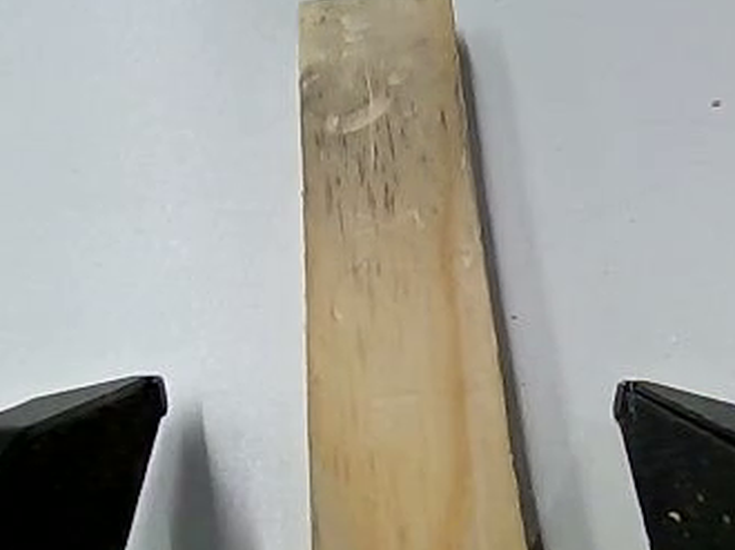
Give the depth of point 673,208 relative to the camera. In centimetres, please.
11.1 cm
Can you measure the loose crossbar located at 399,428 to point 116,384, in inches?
1.4 in
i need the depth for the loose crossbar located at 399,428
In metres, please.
0.085 m
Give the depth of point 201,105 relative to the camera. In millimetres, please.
130 mm
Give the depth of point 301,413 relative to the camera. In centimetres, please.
10.2 cm
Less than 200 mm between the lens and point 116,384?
yes
